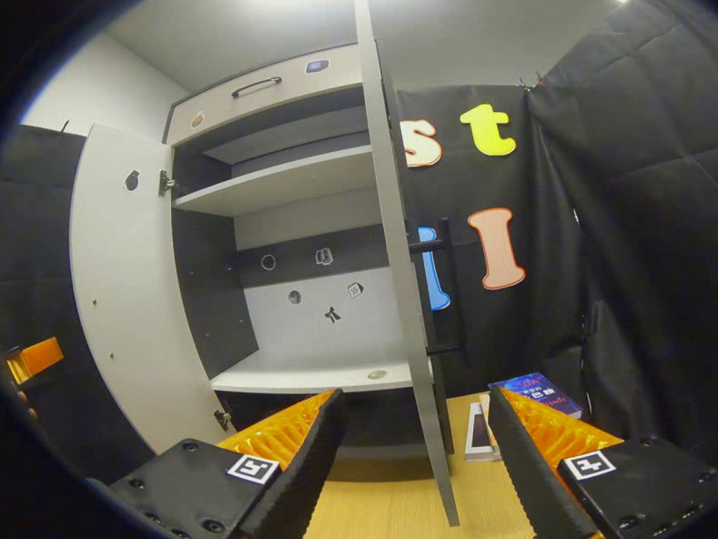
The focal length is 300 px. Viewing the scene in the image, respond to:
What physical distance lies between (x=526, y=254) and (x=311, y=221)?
733 mm

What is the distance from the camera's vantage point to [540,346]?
0.882m

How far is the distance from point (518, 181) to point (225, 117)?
961 mm

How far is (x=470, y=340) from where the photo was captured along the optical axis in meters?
0.931

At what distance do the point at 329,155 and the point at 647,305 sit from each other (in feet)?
2.911

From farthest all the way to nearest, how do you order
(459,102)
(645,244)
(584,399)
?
(459,102)
(584,399)
(645,244)

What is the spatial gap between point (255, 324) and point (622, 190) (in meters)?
1.108

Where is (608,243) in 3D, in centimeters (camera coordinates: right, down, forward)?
(74.2, -9.3, 63.4)

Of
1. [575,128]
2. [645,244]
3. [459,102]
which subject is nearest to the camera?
[645,244]

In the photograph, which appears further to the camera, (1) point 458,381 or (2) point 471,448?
(1) point 458,381

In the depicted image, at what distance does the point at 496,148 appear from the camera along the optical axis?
0.915 meters

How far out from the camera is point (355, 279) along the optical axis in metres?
0.725

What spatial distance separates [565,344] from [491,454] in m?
0.581

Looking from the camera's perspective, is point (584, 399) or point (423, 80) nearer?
point (584, 399)

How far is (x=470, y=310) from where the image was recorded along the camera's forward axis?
929mm

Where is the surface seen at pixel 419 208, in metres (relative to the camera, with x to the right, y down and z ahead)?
(0.202, -0.238, 0.949)

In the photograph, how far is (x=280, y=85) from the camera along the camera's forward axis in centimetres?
45.8

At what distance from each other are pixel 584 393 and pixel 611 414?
0.165 meters

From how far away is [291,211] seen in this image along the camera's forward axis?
740 millimetres

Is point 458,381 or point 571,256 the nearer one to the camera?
point 571,256

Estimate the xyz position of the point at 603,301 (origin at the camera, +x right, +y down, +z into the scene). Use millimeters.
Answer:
(813, 128, 715)

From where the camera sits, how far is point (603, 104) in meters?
0.463

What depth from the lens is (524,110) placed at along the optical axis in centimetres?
88.7
